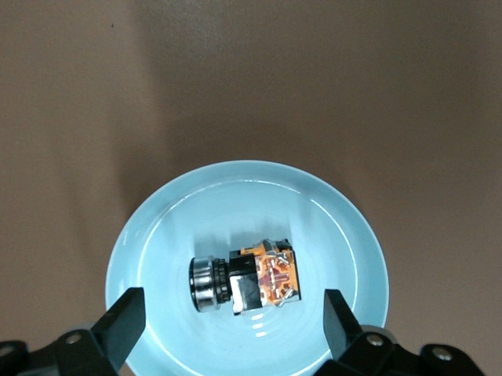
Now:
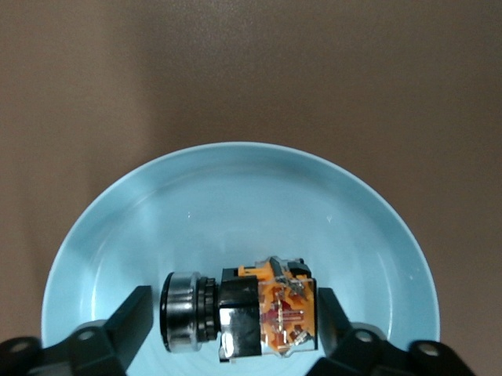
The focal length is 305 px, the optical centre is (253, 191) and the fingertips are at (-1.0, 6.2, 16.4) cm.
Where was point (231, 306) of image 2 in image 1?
[238, 274]
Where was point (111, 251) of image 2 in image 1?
[149, 244]
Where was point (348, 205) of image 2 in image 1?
[318, 199]
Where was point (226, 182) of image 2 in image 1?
[227, 188]
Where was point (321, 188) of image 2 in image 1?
[298, 188]
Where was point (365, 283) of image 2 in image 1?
[336, 255]
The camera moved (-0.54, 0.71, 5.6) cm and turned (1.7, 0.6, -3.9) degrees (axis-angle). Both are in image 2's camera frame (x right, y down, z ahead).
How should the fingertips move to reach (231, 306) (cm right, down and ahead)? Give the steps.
Same point in image 1: (238, 274)
Lens distortion: small
Corrected for the turn = (238, 274) rotated by (-1.7, -0.6, 3.9) degrees = (229, 283)
Shift in y = 283 - 306 = -23 px
Pixels from centre = 283 - 191 = 92 px
Depth = (focal length * move down - pixels from centre * move ahead) / shift = (305 * 0.71 - 92 * 5.6) / (-23) = (216.55 - 515.2) / (-23) = -298.65 / (-23) = 13.0 cm
Right of the camera = (x - centre x) * depth / focal length = (231 - 253) * 13.0 / 305 = -0.9 cm
Down from the camera = (y - centre y) * depth / focal length = (306 - 191) * 13.0 / 305 = 4.9 cm
From the fingertips = (right, down, depth) - fingertips = (-0.9, 4.9, 13.0) - (-1.0, 6.2, 16.4) = (0.1, -1.3, -3.4) cm
If I closed now, would that point be between the fingertips? maybe
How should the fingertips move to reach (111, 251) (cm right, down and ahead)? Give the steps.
Same point in image 1: (149, 244)
Lens distortion: small
Corrected for the turn = (149, 244) rotated by (-1.7, -0.6, 3.9) degrees = (141, 246)
Shift in x = 141 - 111 = 30 px
Pixels from centre = 141 - 253 = -112 px
Depth = (focal length * move right - pixels from centre * move ahead) / shift = (305 * (-0.54) - (-112) * 5.6) / 30 = (-164.7 - (-627.2)) / 30 = 462.5 / 30 = 15.4 cm
Right of the camera = (x - centre x) * depth / focal length = (111 - 253) * 15.4 / 305 = -7.2 cm
Down from the camera = (y - centre y) * depth / focal length = (251 - 191) * 15.4 / 305 = 3.0 cm
From the fingertips = (right, down, depth) - fingertips = (-7.2, 3.0, 15.4) - (-1.0, 6.2, 16.4) = (-6.2, -3.2, -1.0) cm
If I closed now, would that point be between the fingertips? no
